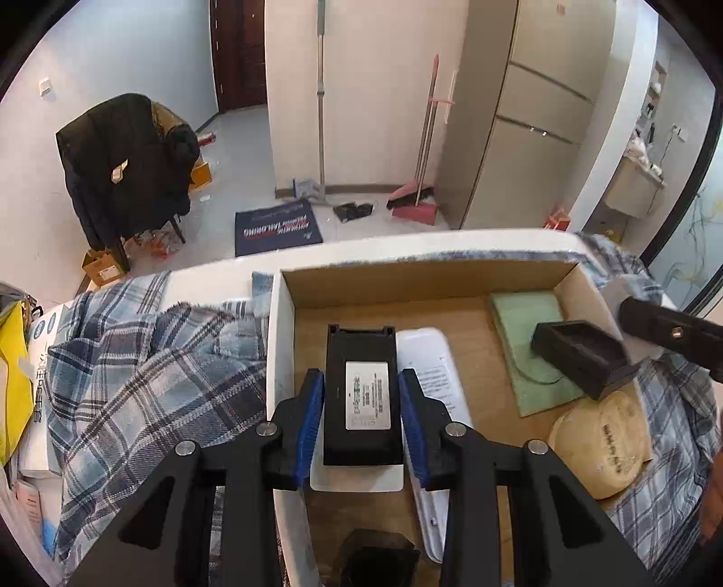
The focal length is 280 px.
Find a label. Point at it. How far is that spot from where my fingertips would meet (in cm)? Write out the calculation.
Where the fingertips would meet: at (360, 377), depth ≈ 13.1 cm
Label: at (367, 379), depth ≈ 11.8 cm
Forward = object depth - fingertip depth = 11.8 - 13.1 = -1.3 cm
Right of the fingertips ≈ 0.3 cm
Down from the fingertips ≈ -0.2 cm
Straight-line distance = sqrt(forward^2 + right^2 + down^2) = sqrt((-1.3)^2 + 0.3^2 + (-0.2)^2) = 1.3 cm
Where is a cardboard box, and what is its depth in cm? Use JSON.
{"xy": [445, 296], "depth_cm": 19.0}
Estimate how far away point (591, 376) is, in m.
0.113
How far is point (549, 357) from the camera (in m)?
0.149
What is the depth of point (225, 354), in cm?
14.7
